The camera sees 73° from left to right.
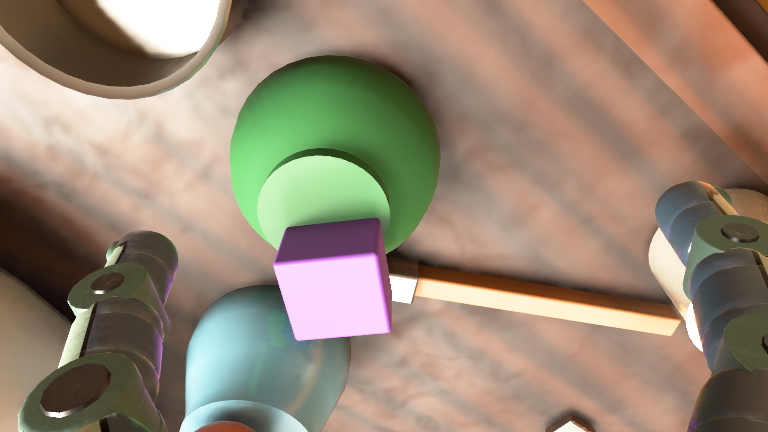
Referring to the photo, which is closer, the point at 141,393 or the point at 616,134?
the point at 141,393

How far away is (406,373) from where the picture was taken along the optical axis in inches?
14.83

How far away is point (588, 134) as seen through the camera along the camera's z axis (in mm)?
279

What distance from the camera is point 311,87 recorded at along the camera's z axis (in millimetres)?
235

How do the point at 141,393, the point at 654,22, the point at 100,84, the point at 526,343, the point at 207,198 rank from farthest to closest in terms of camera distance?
the point at 526,343 → the point at 207,198 → the point at 654,22 → the point at 100,84 → the point at 141,393

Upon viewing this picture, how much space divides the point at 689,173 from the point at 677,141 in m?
0.023

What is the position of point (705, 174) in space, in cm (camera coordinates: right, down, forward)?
(18.0, -2.3, 29.0)

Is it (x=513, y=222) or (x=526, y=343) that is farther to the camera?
(x=526, y=343)

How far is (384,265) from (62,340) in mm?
227

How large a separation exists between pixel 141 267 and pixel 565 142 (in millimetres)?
247

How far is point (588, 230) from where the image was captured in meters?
0.310

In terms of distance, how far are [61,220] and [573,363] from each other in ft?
1.147

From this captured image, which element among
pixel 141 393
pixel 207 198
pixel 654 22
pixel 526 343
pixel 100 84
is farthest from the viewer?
pixel 526 343

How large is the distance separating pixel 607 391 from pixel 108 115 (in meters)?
0.377

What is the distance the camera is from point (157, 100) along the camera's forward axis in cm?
27.4

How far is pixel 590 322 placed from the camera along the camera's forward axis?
12.91 inches

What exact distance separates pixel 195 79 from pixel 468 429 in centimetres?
32.1

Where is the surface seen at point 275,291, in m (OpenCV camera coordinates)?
(-0.069, 0.048, 0.329)

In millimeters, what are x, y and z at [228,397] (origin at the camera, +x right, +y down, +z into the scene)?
(-83, 97, 278)

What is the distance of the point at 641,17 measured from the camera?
24.8 centimetres

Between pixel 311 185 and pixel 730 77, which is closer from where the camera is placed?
pixel 311 185

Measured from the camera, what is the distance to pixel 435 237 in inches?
12.41

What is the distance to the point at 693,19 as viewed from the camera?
0.248m
